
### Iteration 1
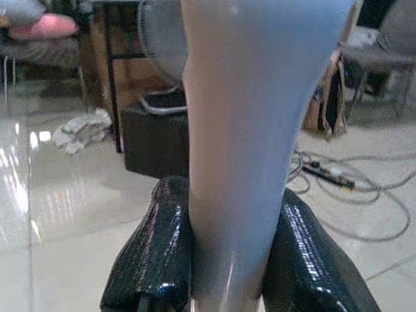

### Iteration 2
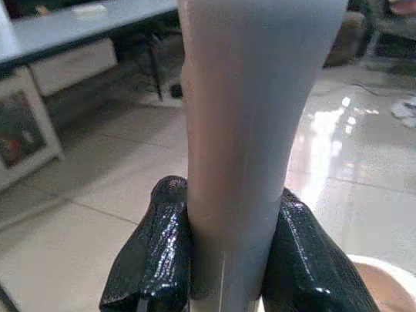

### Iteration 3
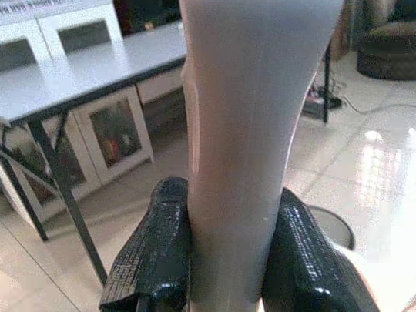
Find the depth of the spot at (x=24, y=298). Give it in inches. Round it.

39 inches

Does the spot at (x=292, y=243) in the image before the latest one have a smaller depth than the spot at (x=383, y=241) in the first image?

yep

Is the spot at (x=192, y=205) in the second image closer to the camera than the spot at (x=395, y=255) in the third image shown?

yep

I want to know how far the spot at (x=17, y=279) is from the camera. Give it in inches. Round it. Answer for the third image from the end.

33 inches

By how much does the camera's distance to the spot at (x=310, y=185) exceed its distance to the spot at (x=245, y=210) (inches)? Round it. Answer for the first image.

49 inches

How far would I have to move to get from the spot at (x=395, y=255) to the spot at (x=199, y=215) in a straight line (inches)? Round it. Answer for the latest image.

42 inches

